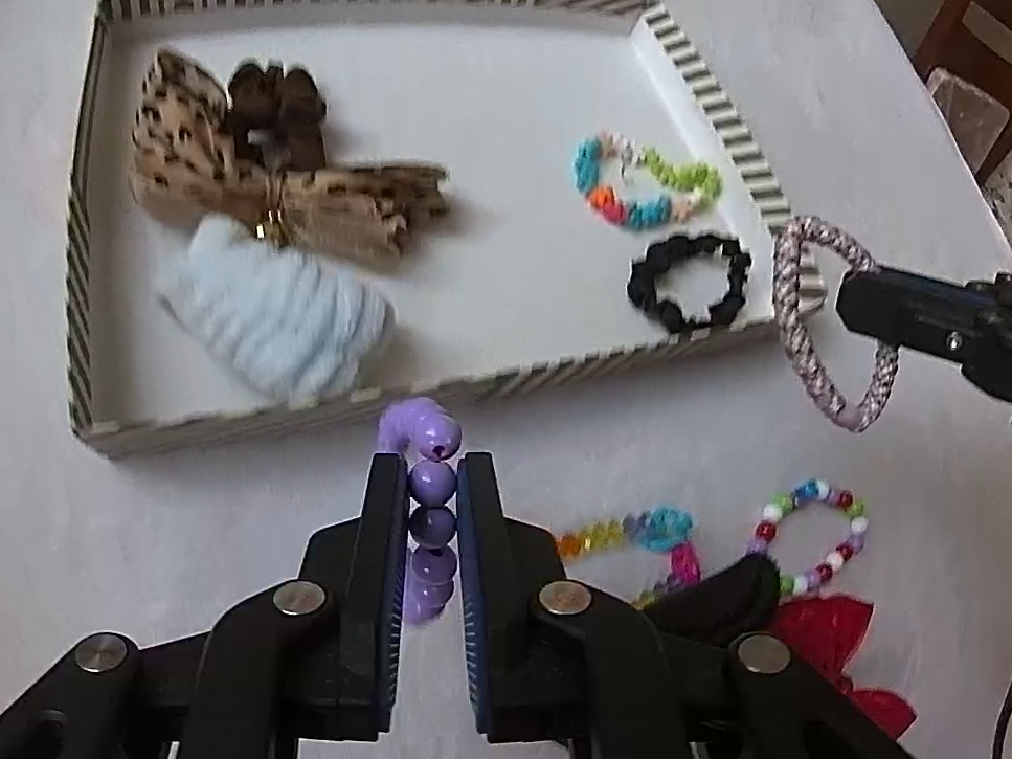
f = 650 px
Input: Which word wrongly describes where the leopard bow at (186, 164) is relative to the red bow at (821, 628), right or left?
Output: right
Input: Sweeping your eyes across the image from left to right, which do you reach first, the black scrunchie at (675, 250) or the pale blue scrunchie at (291, 320)?
Output: the pale blue scrunchie
Input: If the image is split into two equal columns numbered 0 and 1 from the left, which holds the leopard bow at (186, 164), column 1 or column 0?
Output: column 0
Input: Suppose the black scrunchie at (675, 250) gets carried past the pale blue scrunchie at (291, 320) to its far side. Would it go left or right across the image?
Output: left
Input: If the image is read out row by row starting from the top, is the leopard bow at (186, 164) reached before the pale blue scrunchie at (291, 320)?
Output: yes
